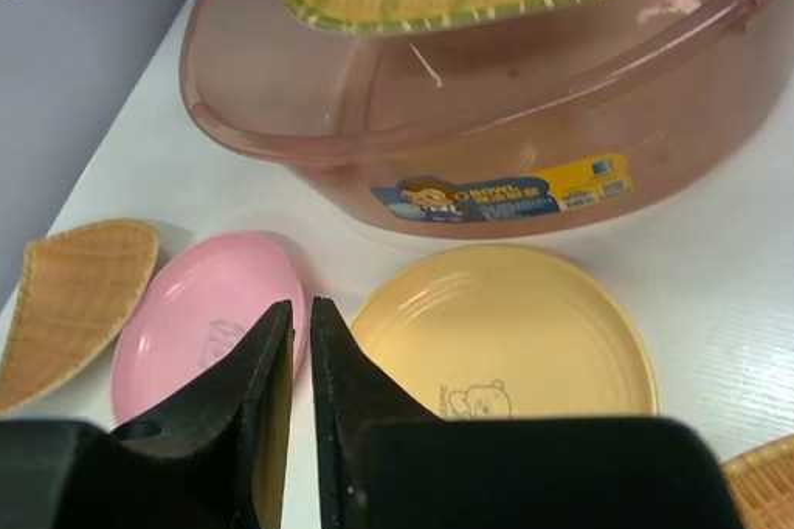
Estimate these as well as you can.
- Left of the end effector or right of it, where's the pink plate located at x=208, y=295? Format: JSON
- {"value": "left"}
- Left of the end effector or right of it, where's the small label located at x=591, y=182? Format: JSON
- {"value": "right"}
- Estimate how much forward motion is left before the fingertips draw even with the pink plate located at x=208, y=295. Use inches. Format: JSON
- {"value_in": 8.7}
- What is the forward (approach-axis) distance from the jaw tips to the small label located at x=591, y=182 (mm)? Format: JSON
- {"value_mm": 147}
